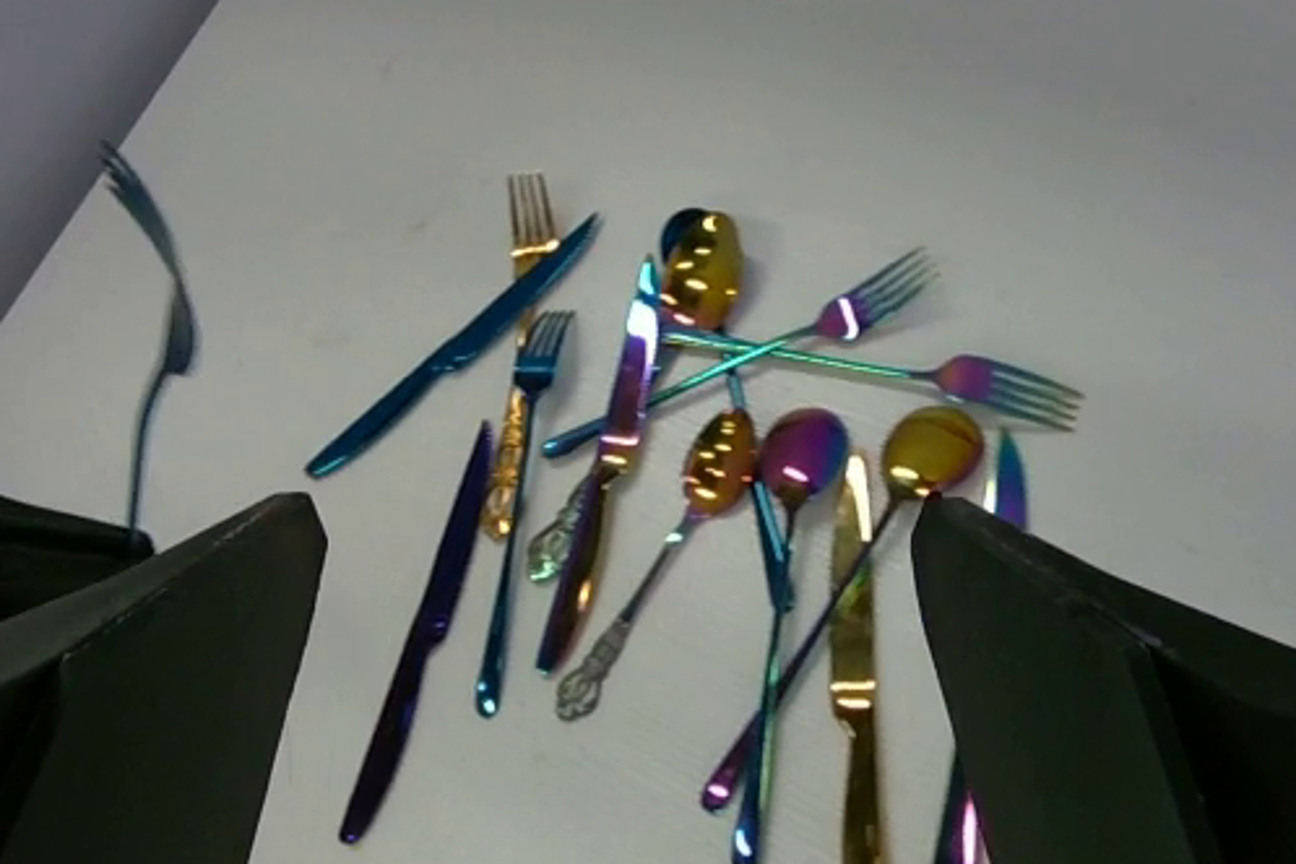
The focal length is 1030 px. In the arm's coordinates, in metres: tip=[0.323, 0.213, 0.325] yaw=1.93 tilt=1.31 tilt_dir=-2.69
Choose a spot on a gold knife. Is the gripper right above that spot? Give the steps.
Gold knife: pixel (854, 771)
Spot straight below the gripper: (871, 734)
Error right in the image ≈ -0.008 m
Error up in the image ≈ -0.014 m
Image right, in the arm's axes = (cos(yaw), sin(yaw)) = (cos(1.93), sin(1.93)) = (-0.352, 0.936)
Image up, in the arm's axes = (-sin(yaw), cos(yaw)) = (-0.936, -0.352)
Move = error right × image right + error up × image up = -0.008 × (-0.352, 0.936) + (-0.014) × (-0.936, -0.352) = (0.016, -0.003) m
Target = tip + move = (0.323, 0.213) + (0.016, -0.003) = (0.339, 0.210) m
Length of the move = √(0.016² + (-0.003)²) = 0.016 m
Lined up (within 0.02 m)? 0.016 < 0.02, so yes
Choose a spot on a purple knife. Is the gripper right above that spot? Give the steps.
Purple knife: pixel (420, 636)
Spot straight below the gripper: (871, 734)
Error right in the image ≈ -0.214 m
Error up in the image ≈ 0.054 m
Image right, in the arm's axes = (cos(yaw), sin(yaw)) = (cos(1.93), sin(1.93)) = (-0.352, 0.936)
Image up, in the arm's axes = (-sin(yaw), cos(yaw)) = (-0.936, -0.352)
Move = error right × image right + error up × image up = -0.214 × (-0.352, 0.936) + 0.054 × (-0.936, -0.352) = (0.025, -0.219) m
Target = tip + move = (0.323, 0.213) + (0.025, -0.219) = (0.348, -0.006) m
Length of the move = √(0.025² + (-0.219)²) = 0.220 m
Lined up (within 0.02 m)? 0.220 ≥ 0.02, so no
